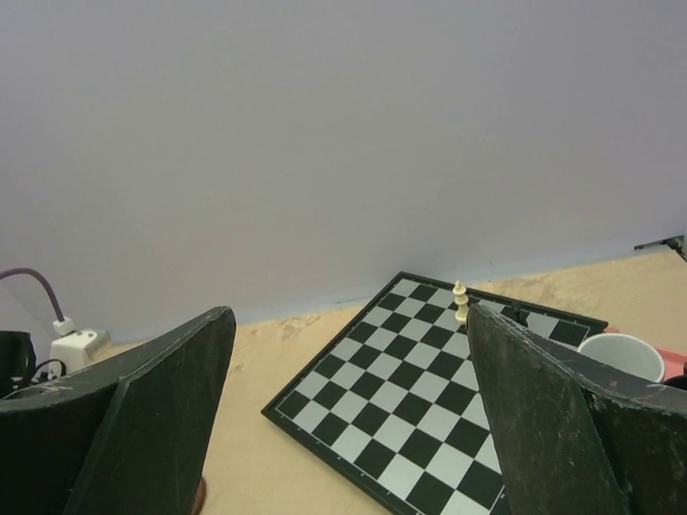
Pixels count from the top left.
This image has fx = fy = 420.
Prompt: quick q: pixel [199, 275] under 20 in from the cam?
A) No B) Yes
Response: A

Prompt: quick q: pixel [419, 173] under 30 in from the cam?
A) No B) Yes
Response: B

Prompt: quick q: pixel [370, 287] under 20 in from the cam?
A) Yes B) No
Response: B

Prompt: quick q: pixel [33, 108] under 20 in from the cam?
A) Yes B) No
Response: B

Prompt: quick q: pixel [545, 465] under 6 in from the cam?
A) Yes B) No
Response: A

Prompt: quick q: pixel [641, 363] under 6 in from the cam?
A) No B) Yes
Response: A

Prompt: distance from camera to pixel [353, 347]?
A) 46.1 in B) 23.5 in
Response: B

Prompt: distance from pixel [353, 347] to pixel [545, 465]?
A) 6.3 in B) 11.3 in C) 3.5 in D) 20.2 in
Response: D

